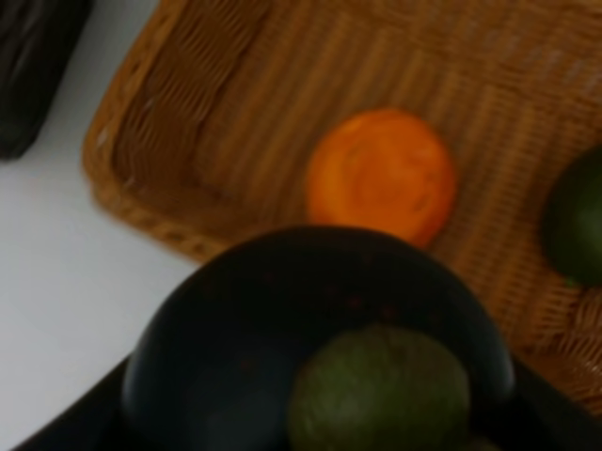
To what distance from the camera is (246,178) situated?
0.340m

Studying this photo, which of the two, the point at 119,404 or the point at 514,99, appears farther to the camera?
the point at 514,99

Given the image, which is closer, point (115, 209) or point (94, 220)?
point (115, 209)

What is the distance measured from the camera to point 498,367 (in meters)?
0.087

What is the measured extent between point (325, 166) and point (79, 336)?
0.562 feet

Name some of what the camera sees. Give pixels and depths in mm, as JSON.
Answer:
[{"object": "green lime", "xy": [573, 220], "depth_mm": 289}]

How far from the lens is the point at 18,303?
12.91 inches

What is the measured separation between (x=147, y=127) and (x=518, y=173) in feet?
0.719

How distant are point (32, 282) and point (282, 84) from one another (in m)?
0.189

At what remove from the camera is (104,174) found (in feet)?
0.893

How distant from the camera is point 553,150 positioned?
347 mm

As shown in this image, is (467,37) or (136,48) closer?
(136,48)

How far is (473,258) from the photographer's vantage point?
332mm

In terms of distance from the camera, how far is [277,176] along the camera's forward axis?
0.341 m

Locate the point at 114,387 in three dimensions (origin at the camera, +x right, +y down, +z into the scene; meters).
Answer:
(-0.031, 0.027, 0.097)

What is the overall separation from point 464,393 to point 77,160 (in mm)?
316

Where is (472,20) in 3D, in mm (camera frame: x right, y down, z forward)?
(99, -119, 326)

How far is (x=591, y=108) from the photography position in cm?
34.2
